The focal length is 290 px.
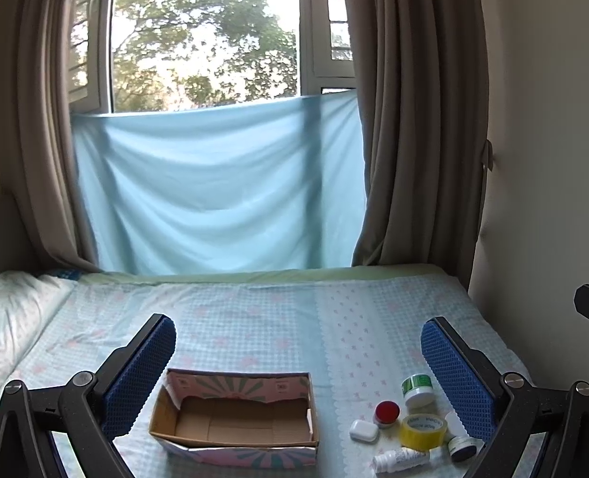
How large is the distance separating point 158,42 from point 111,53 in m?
0.26

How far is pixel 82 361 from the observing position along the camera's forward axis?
0.61 meters

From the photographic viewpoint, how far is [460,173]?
0.92 metres

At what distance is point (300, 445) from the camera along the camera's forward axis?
1.303 feet

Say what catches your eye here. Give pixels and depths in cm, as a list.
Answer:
- blue cloth [219, 191]: 112.5 cm
- bed [252, 314]: 85.7 cm

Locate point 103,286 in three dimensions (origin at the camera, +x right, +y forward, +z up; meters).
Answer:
(-0.752, 0.961, -0.186)

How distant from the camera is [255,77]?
105.3 cm

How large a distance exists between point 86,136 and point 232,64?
0.74m

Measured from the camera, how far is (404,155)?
2.910 ft

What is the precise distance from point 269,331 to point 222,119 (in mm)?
787

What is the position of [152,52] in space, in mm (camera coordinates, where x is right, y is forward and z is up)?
(-635, 990, 828)

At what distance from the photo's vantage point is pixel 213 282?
1020 mm

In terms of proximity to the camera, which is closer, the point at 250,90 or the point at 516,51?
the point at 516,51

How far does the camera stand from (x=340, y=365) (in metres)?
0.67

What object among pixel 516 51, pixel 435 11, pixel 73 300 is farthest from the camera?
pixel 73 300

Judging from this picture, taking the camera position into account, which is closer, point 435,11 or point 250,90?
point 435,11

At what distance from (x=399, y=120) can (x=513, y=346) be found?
846mm

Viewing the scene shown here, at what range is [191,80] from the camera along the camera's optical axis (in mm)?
1051
